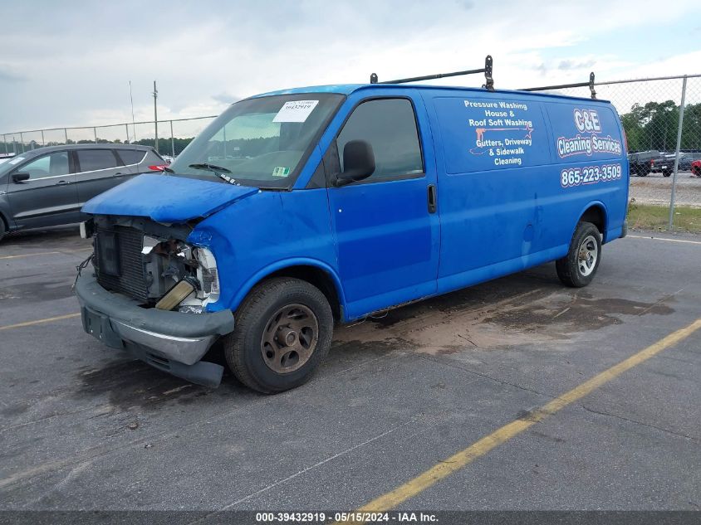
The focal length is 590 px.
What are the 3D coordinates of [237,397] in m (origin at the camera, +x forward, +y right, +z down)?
(4.08, -0.78, 0.93)

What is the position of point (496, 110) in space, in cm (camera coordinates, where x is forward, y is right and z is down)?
(560, 138, -144)

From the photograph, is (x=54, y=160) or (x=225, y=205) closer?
(x=225, y=205)

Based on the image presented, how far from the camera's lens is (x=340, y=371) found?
14.8 ft

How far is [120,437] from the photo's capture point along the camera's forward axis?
353 centimetres

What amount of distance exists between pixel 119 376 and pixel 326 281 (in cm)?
173

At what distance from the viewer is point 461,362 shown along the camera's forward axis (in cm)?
471

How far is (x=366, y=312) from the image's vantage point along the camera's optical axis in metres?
4.57

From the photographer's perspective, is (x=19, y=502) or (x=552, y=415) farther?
(x=552, y=415)

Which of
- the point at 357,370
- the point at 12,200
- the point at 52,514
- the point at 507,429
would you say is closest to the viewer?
the point at 52,514

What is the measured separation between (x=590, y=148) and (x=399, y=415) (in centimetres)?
454

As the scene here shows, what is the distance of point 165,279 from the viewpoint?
155 inches

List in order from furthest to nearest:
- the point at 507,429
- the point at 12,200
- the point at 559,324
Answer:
the point at 12,200
the point at 559,324
the point at 507,429

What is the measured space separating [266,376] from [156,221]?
1.24 meters

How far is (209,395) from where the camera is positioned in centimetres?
412

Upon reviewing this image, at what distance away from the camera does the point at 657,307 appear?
6.19 m

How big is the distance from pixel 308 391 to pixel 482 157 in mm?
2633

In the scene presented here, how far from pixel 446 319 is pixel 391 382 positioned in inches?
67.9

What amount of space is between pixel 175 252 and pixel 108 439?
1.21 meters

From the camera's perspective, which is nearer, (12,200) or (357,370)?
(357,370)

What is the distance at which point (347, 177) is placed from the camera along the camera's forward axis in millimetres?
4152

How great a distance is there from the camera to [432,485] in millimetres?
2988

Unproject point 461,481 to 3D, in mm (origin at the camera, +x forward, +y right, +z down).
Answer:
(3019, 567, 1121)
